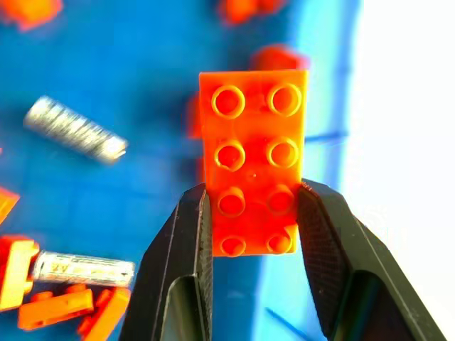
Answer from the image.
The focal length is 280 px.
Operator: In the camera's frame, with x forward, y left, z up, what is the (x, y, z) position of the battery in mm?
Robot: (146, 90, 26)
